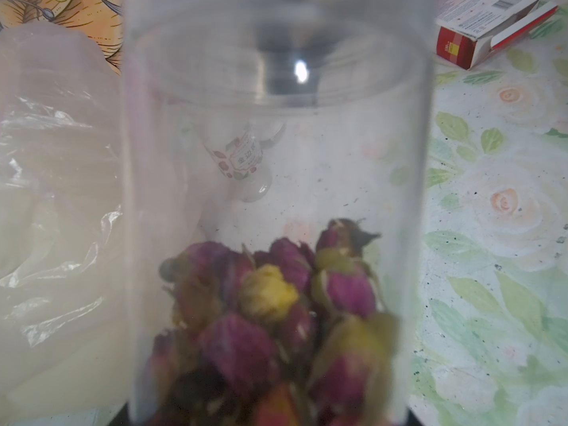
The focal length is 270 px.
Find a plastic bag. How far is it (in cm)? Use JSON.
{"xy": [11, 329], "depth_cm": 12.0}
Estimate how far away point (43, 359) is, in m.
0.144
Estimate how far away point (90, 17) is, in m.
0.492
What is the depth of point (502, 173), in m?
0.302
